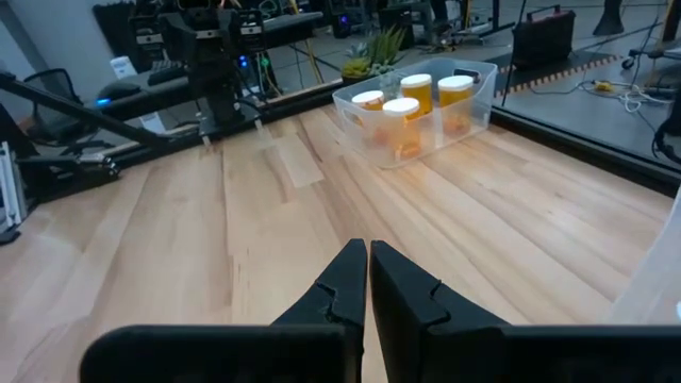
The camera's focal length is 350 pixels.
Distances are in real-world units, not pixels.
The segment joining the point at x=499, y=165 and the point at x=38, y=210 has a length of 720 mm.
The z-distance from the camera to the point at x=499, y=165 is 400 mm.
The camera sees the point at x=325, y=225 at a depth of 372 mm.
